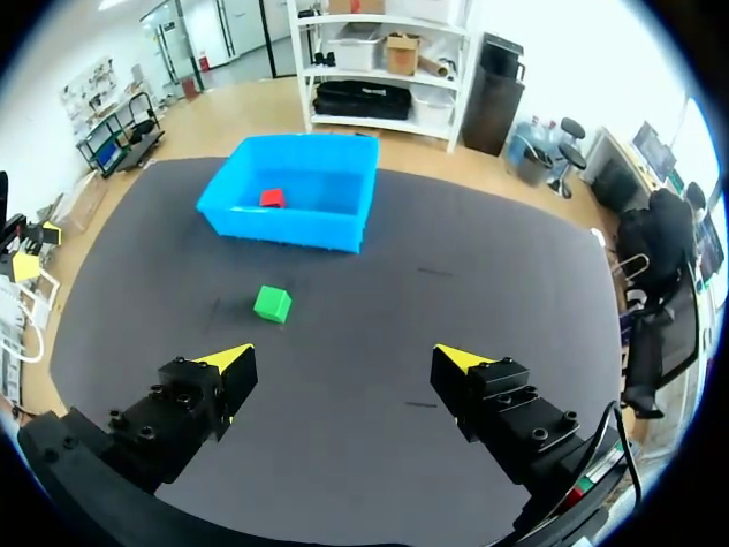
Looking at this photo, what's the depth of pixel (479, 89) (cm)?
120.7cm

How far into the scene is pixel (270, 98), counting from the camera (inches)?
80.2in

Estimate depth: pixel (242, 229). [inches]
11.6in

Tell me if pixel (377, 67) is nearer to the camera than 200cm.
yes

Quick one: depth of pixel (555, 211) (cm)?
136.6cm

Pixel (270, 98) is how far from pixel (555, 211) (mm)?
2954mm

